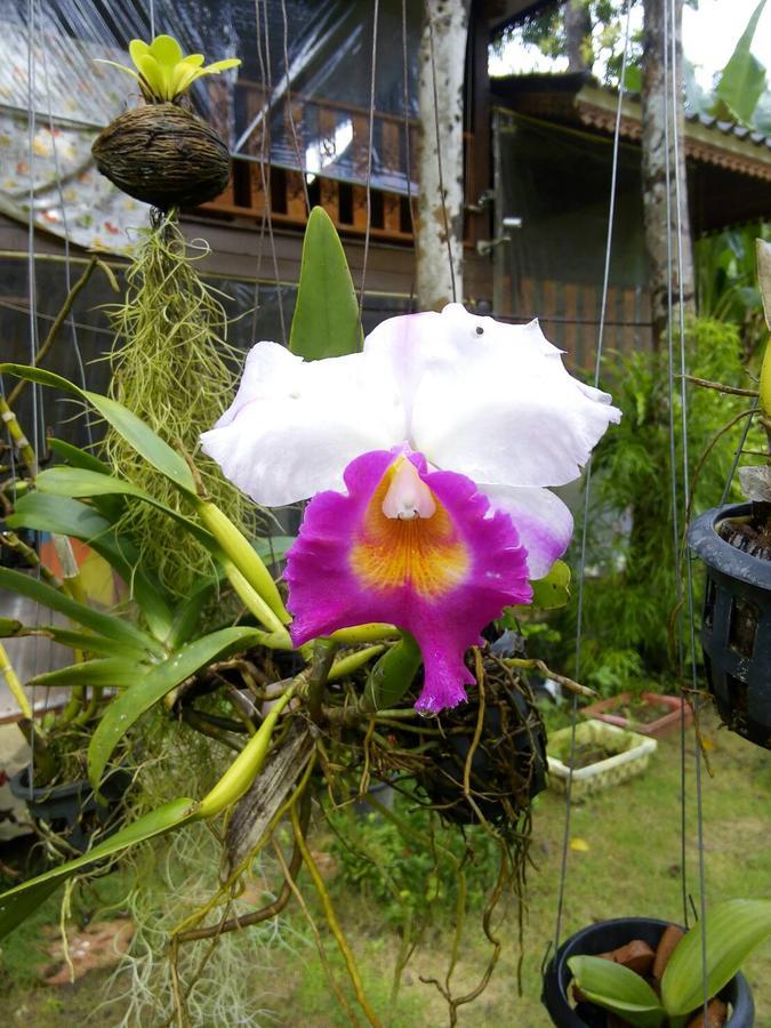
What's the biggest dimension of the hanging orchid basket at pixel <165, 131>? Give it in cm. Tell me briefly. My estimate is 14.6 centimeters.
Verify: width of the hanging orchid basket at pixel <165, 131> > 6 centimeters? True or false? true
Can you tell how far the hanging orchid basket at pixel <165, 131> is from the camera? Give it in cm. Tell me briefly. That's 85.7 centimeters.
